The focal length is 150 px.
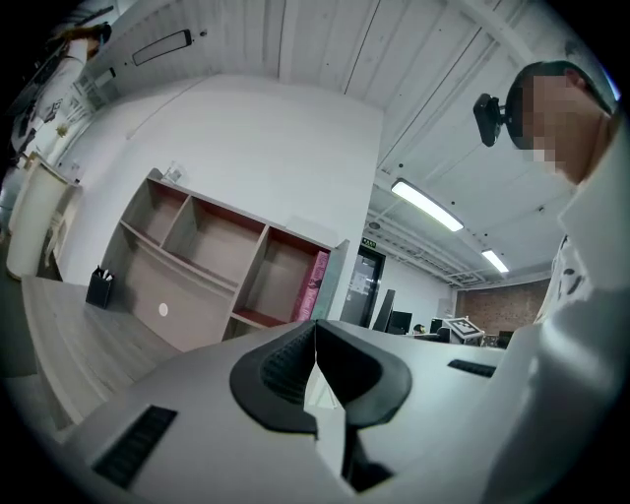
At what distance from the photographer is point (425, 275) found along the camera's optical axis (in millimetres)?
3679

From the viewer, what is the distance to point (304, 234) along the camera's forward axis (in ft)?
1.82

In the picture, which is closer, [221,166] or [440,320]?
[221,166]

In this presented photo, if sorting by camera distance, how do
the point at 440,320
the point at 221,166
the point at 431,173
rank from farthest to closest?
the point at 440,320, the point at 431,173, the point at 221,166

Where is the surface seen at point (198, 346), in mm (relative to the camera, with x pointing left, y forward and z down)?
(419, 402, 348)

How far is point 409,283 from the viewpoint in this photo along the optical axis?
3.50m

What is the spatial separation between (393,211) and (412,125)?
4.742 ft

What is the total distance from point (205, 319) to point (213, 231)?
1.083 ft

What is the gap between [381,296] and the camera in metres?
3.29

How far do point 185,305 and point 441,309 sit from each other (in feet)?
18.23

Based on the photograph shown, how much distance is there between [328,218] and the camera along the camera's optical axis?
0.62 m

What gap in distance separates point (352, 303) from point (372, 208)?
85.21 inches

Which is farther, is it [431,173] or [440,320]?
[440,320]

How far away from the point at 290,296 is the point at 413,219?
266.8 cm

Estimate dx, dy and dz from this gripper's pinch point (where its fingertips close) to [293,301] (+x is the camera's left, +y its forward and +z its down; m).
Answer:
(0.080, 0.409, 0.133)

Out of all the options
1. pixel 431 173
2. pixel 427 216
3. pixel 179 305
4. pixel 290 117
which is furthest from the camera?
pixel 427 216

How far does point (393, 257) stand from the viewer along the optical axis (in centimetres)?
357.7

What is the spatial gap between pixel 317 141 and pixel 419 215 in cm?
226.6

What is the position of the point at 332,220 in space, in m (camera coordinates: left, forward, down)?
(-0.078, 0.618, -0.130)

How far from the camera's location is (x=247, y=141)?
0.65 metres

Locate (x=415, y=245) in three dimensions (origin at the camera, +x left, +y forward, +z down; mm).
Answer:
(-2310, 2972, -111)

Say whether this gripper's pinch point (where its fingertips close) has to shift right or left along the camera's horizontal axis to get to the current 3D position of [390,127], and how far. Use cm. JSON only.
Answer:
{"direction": "right", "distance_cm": 79.9}

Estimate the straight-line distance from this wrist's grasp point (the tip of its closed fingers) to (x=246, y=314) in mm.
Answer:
375

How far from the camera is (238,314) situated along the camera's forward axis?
0.36 meters

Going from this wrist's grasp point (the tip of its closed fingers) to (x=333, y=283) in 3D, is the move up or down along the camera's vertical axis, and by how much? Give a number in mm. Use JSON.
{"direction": "down", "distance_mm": 33}

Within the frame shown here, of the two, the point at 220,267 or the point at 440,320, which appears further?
the point at 440,320

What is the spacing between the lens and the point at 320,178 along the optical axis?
2.174 ft
